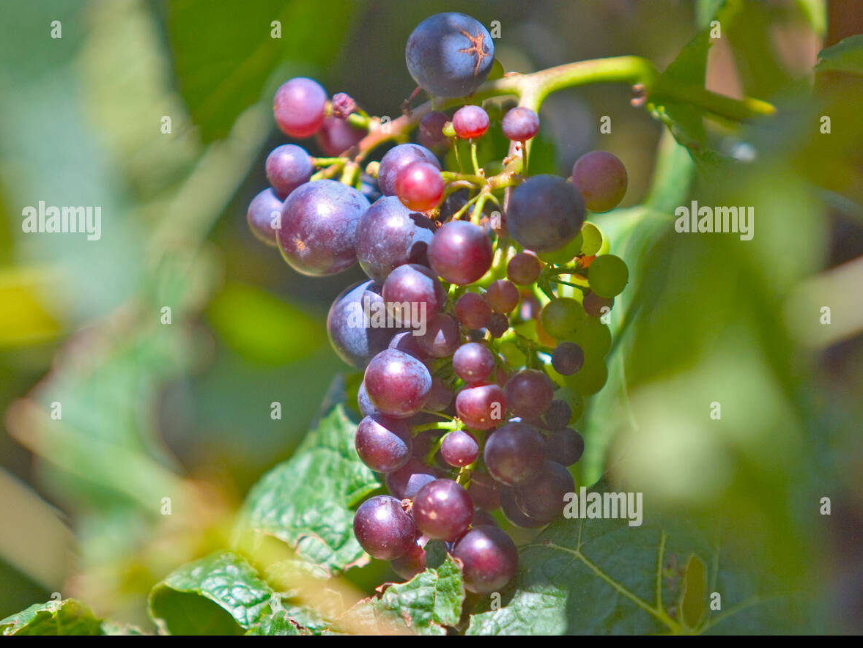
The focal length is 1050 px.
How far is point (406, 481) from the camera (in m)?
0.186
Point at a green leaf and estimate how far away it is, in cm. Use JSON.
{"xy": [316, 496], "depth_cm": 22.4}
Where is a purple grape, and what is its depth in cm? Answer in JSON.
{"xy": [320, 227], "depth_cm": 18.2}
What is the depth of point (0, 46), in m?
0.289
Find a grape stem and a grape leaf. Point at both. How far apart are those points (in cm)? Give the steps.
Grape stem: pixel (573, 79), depth ≈ 18.9 cm
Grape leaf: pixel (636, 582), depth ≈ 17.8 cm
Difference across the image ≈ 8.8 cm
Depth difference = 18.9 - 17.8 = 1.1 cm
Total distance = √(difference across the image² + depth difference²) = √(8.8² + 1.1²) = 8.9 cm
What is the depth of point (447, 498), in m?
0.172
